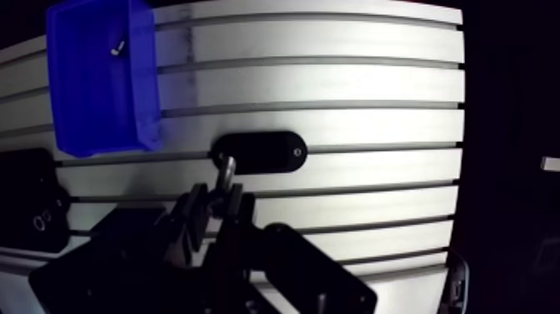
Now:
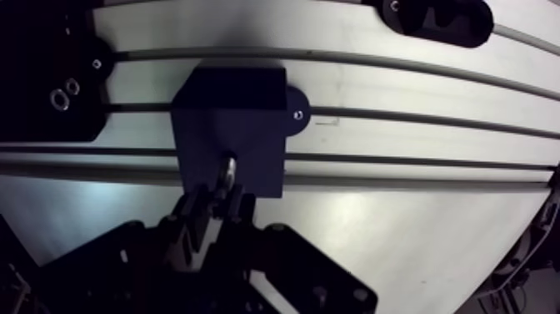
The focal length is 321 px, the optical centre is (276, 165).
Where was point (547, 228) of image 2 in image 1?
[461, 305]
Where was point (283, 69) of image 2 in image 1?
[163, 208]
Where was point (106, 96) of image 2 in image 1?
[66, 224]
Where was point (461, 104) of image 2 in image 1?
[306, 216]
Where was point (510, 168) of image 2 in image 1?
[389, 259]
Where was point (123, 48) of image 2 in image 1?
[75, 193]
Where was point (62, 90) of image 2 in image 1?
[41, 217]
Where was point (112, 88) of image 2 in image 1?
[70, 219]
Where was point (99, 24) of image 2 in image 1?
[60, 178]
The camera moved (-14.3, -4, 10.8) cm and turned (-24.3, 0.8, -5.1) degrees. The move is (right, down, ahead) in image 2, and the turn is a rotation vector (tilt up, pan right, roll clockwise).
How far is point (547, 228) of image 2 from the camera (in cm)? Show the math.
Match in image 1: (461, 305)
Lens distortion: too large to triangulate
Estimated depth ~ 34.5 cm
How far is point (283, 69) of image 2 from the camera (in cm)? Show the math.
Match in image 1: (163, 208)
Lens distortion: too large to triangulate
Estimated depth ~ 24.3 cm
